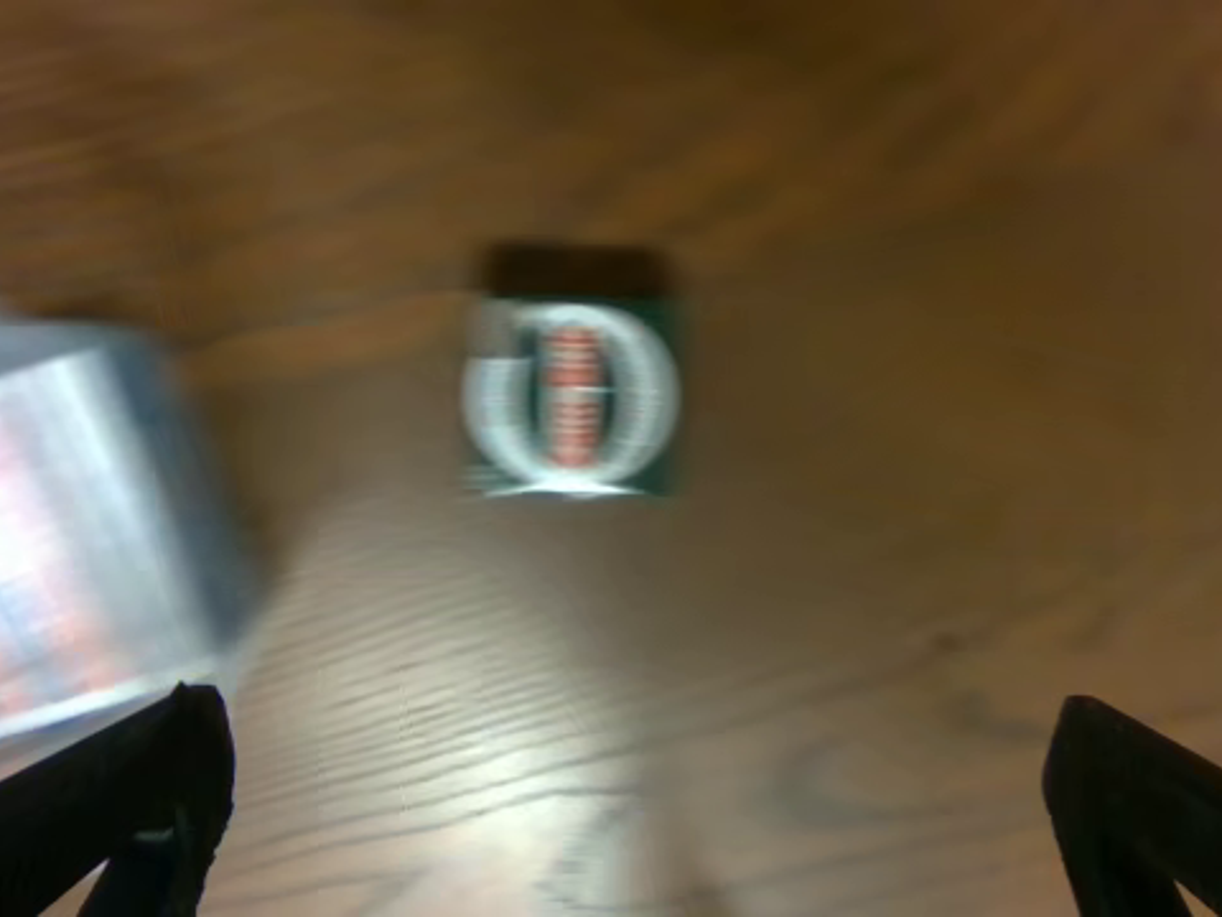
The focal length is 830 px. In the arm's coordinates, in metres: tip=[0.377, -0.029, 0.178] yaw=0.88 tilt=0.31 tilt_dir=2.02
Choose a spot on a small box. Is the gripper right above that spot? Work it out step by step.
Small box: at (571, 393)
Going straight down, the gripper lands at: (568, 491)
Error right in the image ≈ 0.001 m
Error up in the image ≈ 0.030 m
Image right, in the arm's axes = (cos(yaw), sin(yaw)) = (cos(0.88), sin(0.88)) = (0.637, 0.771)
Image up, in the arm's axes = (-sin(yaw), cos(yaw)) = (-0.771, 0.637)
Move = error right × image right + error up × image up = 0.001 × (0.637, 0.771) + 0.030 × (-0.771, 0.637) = (-0.022, 0.020) m
Target = tip + move = (0.377, -0.029) + (-0.022, 0.020) = (0.355, -0.009) m
Length of the move = √((-0.022)² + 0.020²) = 0.030 m
Lined up (within 0.02 m)? 0.030 ≥ 0.02, so no
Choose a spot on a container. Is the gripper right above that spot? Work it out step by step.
Container: at (8, 561)
Going straight down, the gripper lands at: (568, 491)
Error right in the image ≈ -0.162 m
Error up in the image ≈ -0.017 m
Image right, in the arm's axes = (cos(yaw), sin(yaw)) = (cos(0.88), sin(0.88)) = (0.637, 0.771)
Image up, in the arm's axes = (-sin(yaw), cos(yaw)) = (-0.771, 0.637)
Move = error right × image right + error up × image up = -0.162 × (0.637, 0.771) + (-0.017) × (-0.771, 0.637) = (-0.090, -0.136) m
Target = tip + move = (0.377, -0.029) + (-0.090, -0.136) = (0.287, -0.165) m
Length of the move = √((-0.090)² + (-0.136)²) = 0.163 m
Lined up (within 0.02 m)? 0.163 ≥ 0.02, so no
